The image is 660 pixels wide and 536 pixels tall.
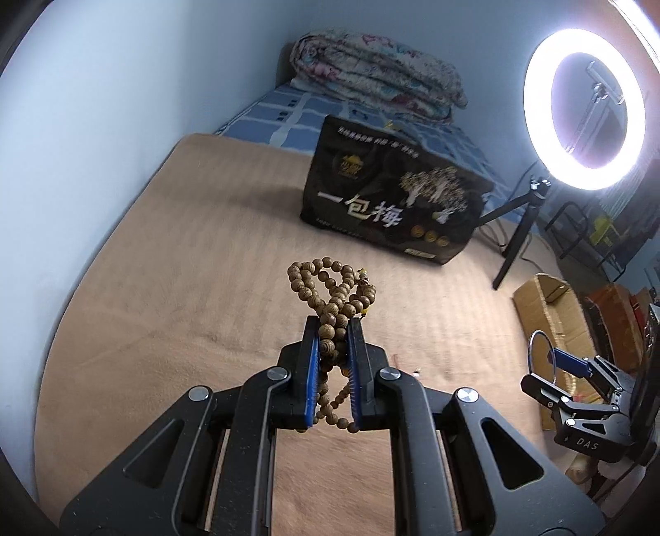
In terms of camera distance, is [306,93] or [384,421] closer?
[384,421]

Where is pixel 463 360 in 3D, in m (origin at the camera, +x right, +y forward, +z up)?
(0.164, 0.268, -0.124)

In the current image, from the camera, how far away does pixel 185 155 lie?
361 millimetres

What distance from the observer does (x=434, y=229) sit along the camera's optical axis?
322 millimetres

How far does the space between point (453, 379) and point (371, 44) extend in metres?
1.043

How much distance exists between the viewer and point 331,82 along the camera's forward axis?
816 mm

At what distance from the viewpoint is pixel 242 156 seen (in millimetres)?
405

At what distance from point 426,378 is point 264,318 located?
186mm

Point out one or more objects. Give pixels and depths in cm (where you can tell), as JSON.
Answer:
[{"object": "ring light", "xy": [586, 120]}, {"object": "folded quilt", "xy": [375, 78], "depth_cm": 80.5}]

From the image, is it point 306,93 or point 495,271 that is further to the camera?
point 306,93

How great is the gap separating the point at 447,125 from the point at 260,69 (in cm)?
104.6

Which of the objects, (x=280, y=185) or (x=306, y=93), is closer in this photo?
(x=280, y=185)

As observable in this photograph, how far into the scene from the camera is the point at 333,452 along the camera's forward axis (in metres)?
0.177

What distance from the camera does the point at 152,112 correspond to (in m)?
0.263

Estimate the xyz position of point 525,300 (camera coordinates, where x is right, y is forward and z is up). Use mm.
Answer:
(324, 330, -66)

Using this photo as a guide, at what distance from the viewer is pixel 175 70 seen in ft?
0.853

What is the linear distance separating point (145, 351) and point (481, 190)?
0.425 meters

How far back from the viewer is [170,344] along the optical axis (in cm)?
19.6
